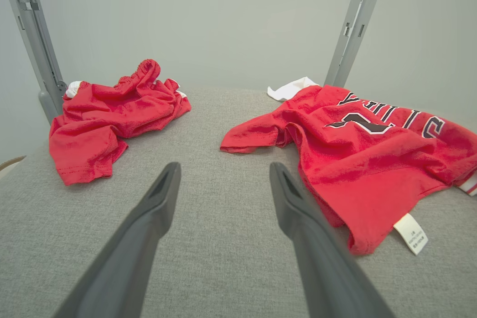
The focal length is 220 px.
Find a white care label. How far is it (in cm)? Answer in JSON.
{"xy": [407, 226], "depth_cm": 20.9}
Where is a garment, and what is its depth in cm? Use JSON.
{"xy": [111, 113], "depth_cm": 30.1}
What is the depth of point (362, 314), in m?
0.05
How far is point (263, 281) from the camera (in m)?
0.18
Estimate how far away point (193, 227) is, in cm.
21.0
